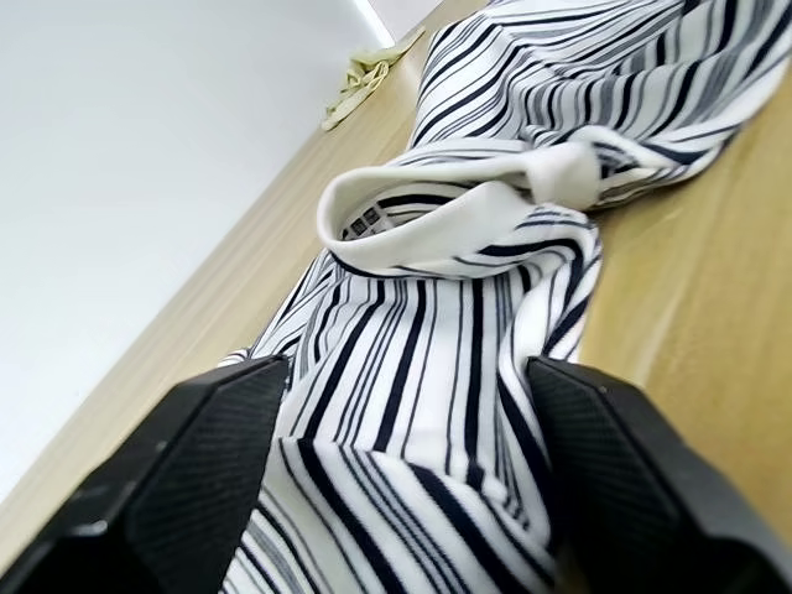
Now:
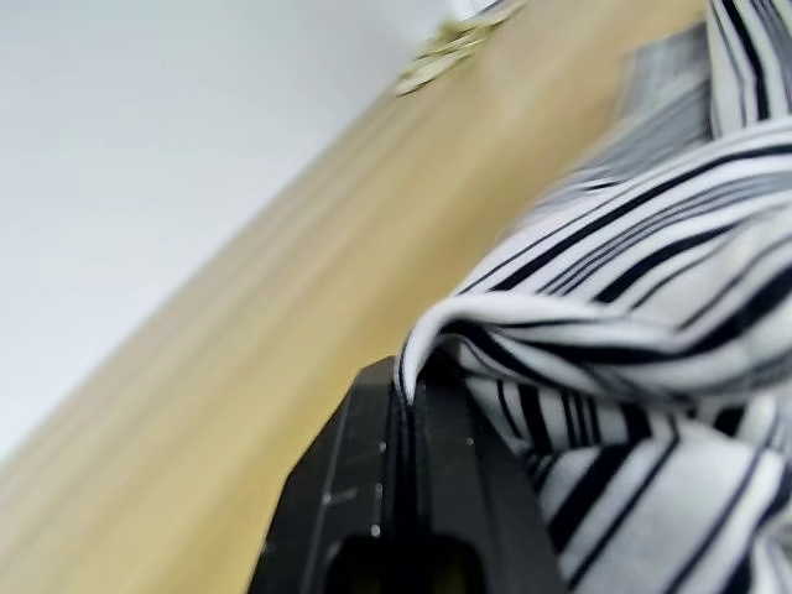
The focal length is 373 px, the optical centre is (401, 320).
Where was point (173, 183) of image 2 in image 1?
[41, 240]
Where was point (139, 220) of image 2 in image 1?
[11, 282]
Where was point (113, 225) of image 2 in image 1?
out of view
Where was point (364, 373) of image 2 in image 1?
moved
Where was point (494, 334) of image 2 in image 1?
moved
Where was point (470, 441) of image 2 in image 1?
on the gripper
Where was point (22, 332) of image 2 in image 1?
out of view
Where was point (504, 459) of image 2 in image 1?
on the gripper
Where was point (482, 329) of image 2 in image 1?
moved
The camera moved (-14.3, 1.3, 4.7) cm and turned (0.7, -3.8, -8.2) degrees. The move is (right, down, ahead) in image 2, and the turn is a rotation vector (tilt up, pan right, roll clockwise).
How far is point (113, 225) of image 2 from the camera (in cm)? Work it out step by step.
In image 1: out of view, so can't triangulate
Depth by eye ≈ 48.8 cm
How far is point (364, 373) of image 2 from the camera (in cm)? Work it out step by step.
In image 1: it moved, so can't triangulate
Depth by eye ≈ 7.7 cm
